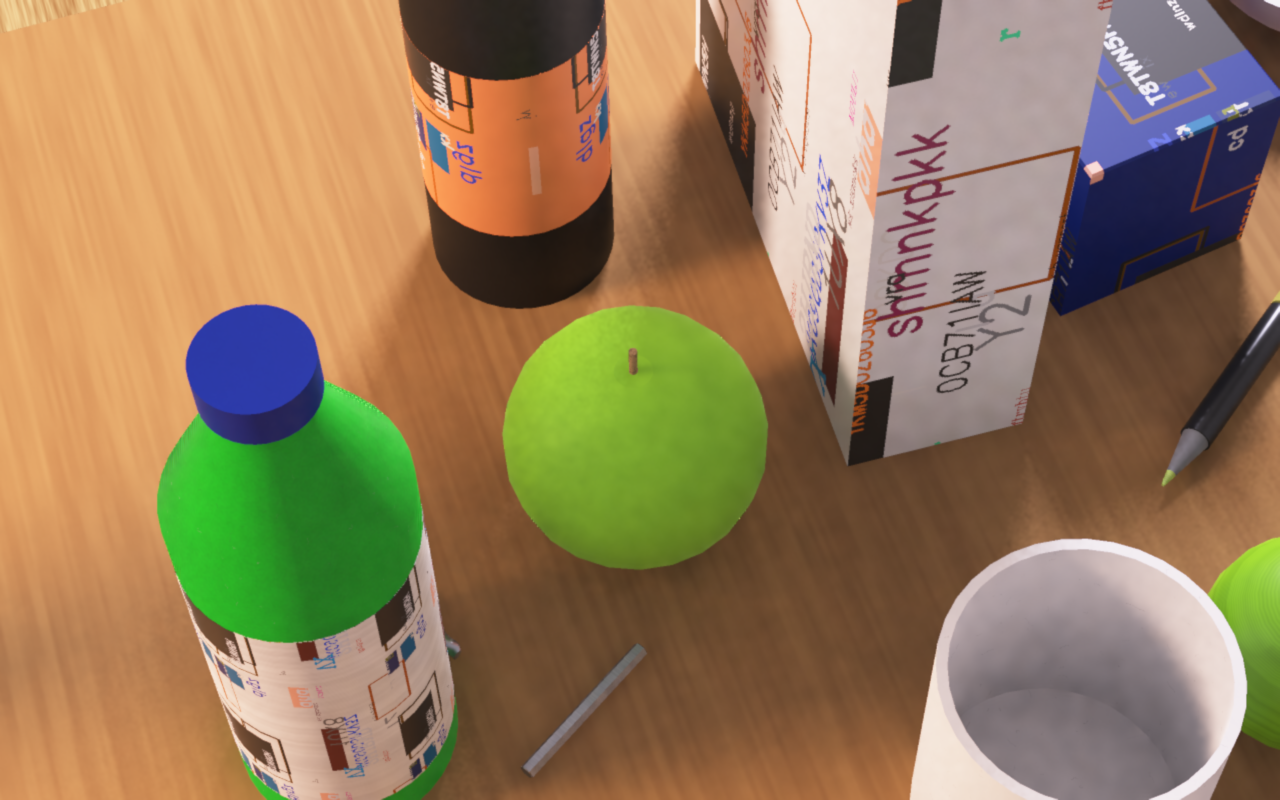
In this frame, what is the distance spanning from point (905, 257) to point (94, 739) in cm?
27.4

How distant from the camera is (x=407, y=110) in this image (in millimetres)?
859

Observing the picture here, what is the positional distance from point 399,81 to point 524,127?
142 mm

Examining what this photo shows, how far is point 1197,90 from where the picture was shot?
764 millimetres

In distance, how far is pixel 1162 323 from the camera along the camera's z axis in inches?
31.81

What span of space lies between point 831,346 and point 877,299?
0.192 feet

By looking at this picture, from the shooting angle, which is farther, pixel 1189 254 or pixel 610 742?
pixel 1189 254

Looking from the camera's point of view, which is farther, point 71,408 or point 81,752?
point 71,408

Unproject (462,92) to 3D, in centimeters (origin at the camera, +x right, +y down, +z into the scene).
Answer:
(-5.1, -8.9, 72.5)

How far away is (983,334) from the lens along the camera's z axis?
736 millimetres

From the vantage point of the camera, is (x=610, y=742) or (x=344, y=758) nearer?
(x=344, y=758)

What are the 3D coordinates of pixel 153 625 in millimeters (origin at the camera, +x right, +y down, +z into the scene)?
(-146, 68, 755)

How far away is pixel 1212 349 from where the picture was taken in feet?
2.632

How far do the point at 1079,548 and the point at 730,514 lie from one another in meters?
0.111

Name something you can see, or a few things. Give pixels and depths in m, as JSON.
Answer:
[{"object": "bottle", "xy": [307, 569], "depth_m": 0.599}]

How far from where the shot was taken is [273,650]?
62.4cm

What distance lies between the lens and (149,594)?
76.1 cm

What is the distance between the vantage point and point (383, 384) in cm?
80.0
